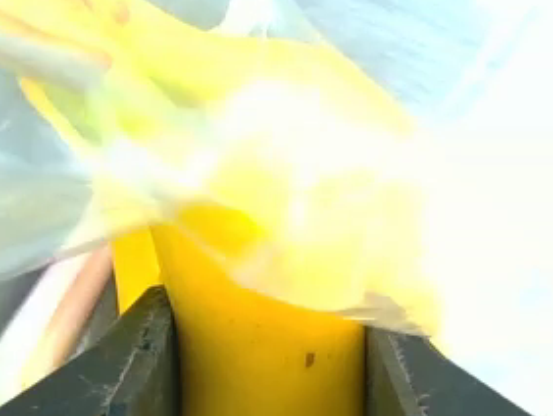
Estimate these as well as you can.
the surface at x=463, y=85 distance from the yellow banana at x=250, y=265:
4.7 in.
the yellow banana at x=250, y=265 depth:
4.7 in.
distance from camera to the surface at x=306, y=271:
4.8 in.
